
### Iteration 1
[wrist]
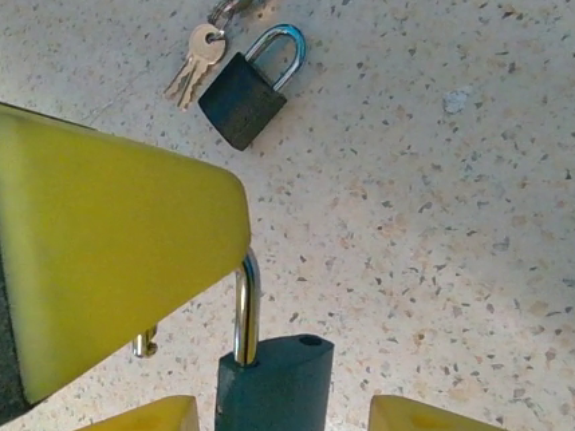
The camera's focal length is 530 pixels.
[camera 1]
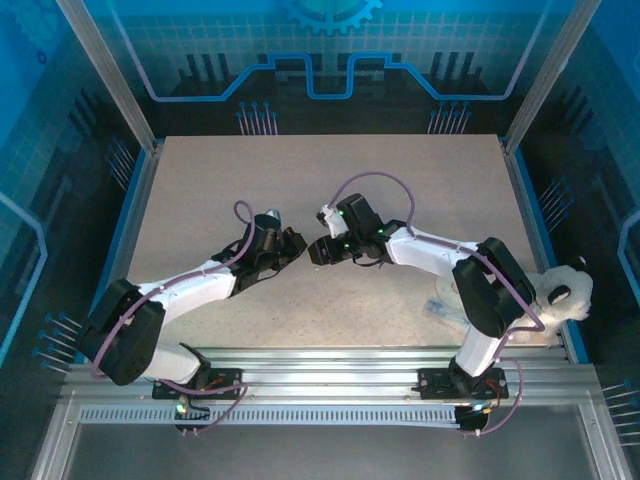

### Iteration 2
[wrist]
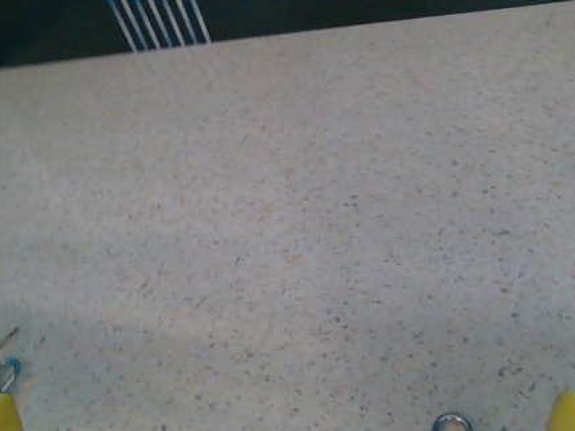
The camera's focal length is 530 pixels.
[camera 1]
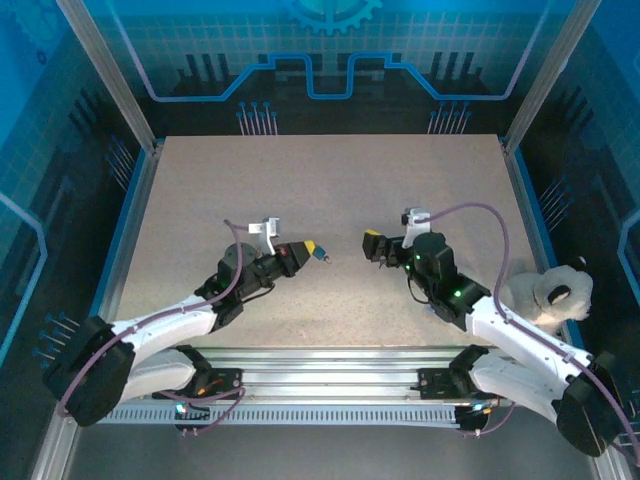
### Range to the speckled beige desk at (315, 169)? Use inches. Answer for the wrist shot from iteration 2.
Roughly 16.9 inches.

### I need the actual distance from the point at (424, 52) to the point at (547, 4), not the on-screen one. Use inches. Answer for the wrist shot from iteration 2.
Roughly 4.9 inches.

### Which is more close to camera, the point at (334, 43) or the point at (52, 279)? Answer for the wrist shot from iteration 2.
The point at (52, 279).

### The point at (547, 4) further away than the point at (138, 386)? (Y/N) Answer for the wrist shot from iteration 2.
Y.

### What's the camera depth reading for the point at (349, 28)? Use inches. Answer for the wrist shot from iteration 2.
Roughly 22.5 inches.

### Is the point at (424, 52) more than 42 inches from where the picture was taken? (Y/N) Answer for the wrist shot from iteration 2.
N.

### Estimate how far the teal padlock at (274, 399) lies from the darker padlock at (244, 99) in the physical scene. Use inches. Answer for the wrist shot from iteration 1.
Roughly 5.7 inches.

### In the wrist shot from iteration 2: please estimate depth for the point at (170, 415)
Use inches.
Roughly 12.3 inches.

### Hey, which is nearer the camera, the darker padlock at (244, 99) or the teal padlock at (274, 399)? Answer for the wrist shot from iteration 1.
The teal padlock.

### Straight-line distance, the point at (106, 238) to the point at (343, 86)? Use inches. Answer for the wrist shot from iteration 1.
Roughly 6.0 inches.

